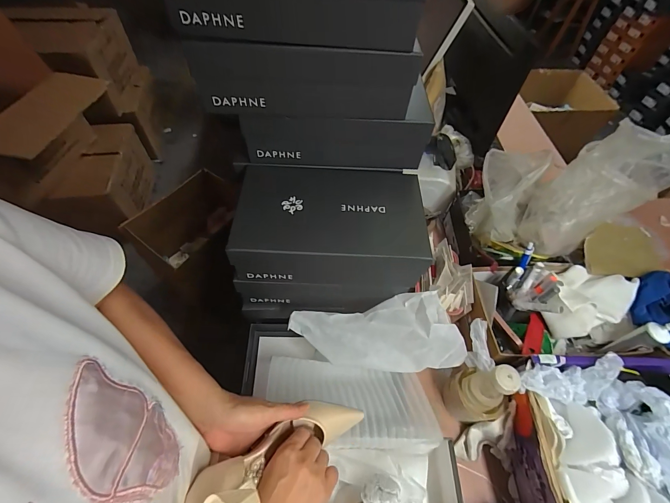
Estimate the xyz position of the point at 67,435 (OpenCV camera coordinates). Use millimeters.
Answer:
(-174, 120, 207)

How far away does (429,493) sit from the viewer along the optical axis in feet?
1.68

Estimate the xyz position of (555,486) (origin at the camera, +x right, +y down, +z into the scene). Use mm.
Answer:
(301, 320, 434)

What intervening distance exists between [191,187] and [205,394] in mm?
1197

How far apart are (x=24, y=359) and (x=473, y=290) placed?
663 millimetres

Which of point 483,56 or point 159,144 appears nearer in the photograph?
point 483,56

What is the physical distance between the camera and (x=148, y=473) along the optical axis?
0.837ft

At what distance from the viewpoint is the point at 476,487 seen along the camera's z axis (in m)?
0.55

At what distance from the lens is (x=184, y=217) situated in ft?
4.71

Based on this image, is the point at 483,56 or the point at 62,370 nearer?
the point at 62,370

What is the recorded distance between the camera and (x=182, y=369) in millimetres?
377

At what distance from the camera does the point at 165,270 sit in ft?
3.60

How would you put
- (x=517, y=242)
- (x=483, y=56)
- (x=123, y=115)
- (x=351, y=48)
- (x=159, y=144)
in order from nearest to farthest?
(x=351, y=48) → (x=517, y=242) → (x=483, y=56) → (x=123, y=115) → (x=159, y=144)

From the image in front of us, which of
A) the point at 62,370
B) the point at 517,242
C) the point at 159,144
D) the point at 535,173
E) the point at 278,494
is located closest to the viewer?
the point at 62,370

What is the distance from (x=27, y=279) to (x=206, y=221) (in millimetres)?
1309

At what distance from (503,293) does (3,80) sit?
1.77 m

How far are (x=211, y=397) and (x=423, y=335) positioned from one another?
31.5cm

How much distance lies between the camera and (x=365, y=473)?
50.0cm

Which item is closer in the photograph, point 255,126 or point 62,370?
point 62,370

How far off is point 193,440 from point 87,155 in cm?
153.6

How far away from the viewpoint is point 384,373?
0.59m

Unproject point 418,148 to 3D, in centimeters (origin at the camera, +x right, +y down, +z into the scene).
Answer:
(14.0, -17.2, 53.1)

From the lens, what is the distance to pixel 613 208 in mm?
620
